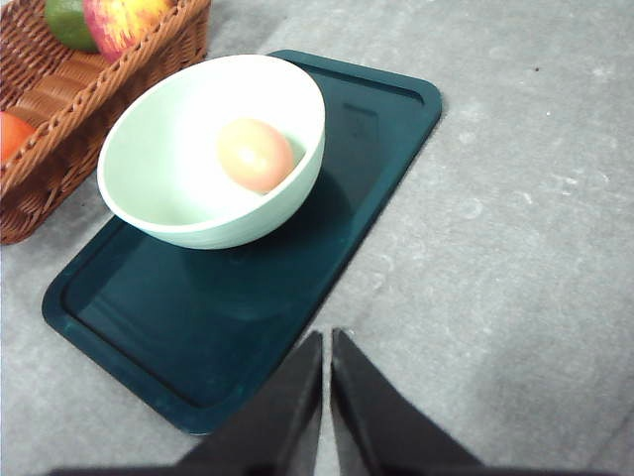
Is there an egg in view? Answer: Yes
